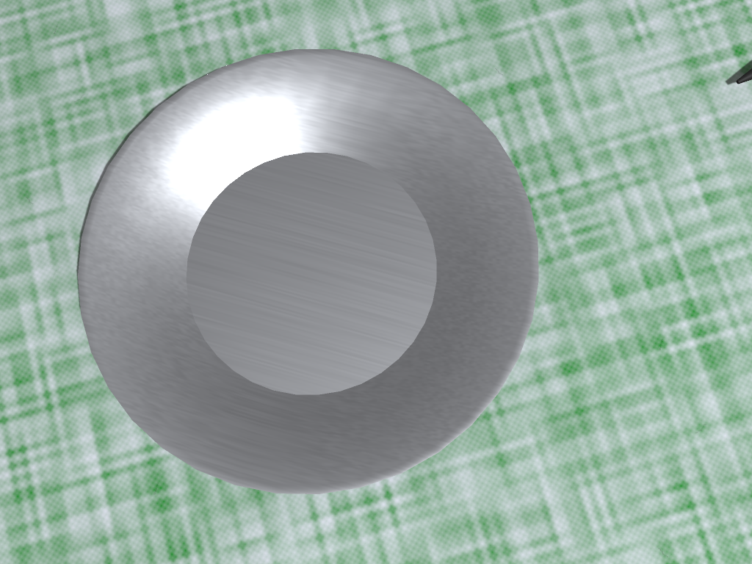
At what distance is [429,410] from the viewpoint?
0.38 m

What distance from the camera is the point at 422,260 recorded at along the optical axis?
40.3 centimetres

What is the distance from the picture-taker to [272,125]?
414 mm

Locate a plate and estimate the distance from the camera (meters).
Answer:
[308,271], 0.404 meters

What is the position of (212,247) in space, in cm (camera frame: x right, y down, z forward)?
(-6.7, -1.4, 40.8)

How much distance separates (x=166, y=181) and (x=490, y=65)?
145mm

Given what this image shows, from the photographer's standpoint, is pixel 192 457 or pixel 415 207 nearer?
pixel 192 457

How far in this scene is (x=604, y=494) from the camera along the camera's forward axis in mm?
382

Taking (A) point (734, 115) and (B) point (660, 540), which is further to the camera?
(A) point (734, 115)

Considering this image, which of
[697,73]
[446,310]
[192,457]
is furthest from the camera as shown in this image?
[697,73]

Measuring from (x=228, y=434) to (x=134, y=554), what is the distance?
60 mm

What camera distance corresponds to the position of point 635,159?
1.360 feet

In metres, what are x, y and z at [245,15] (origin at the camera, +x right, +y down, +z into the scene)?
(-0.057, -0.116, 0.438)

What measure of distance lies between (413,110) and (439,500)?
0.509 feet

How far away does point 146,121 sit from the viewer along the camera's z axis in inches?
15.94

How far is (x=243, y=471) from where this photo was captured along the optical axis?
37.0 centimetres

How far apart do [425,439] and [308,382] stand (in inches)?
2.09

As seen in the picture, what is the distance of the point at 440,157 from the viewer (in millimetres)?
405
